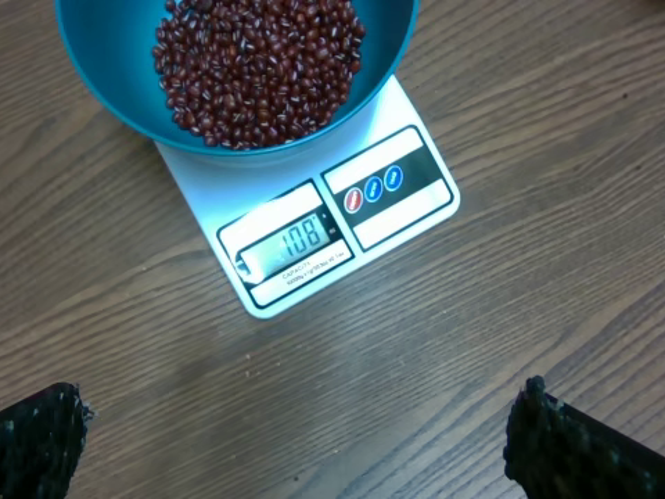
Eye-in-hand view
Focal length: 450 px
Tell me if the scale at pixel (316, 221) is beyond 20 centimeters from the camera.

yes

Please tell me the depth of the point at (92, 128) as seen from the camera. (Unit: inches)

approximately 11.5 inches

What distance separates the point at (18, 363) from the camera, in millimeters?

approximately 271 millimeters

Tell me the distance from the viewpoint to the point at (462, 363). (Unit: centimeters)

approximately 29.1 centimeters

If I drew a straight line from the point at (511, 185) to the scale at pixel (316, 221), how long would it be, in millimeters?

approximately 135 millimeters

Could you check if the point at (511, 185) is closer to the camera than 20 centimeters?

no

